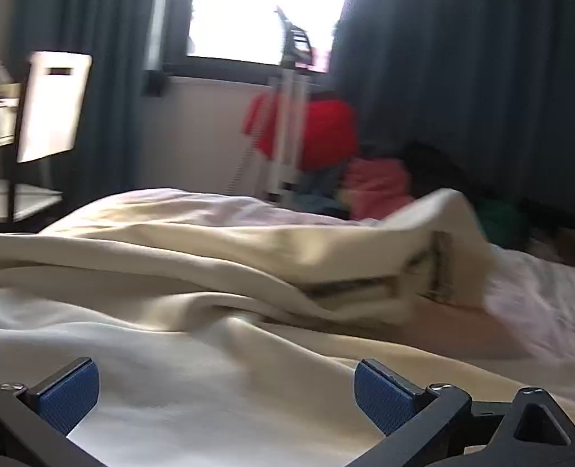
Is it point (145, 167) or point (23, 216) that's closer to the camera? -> Point (23, 216)
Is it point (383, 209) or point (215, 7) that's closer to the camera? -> Point (383, 209)
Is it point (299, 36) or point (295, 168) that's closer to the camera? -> Point (299, 36)
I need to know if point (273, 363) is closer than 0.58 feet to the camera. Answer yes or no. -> No
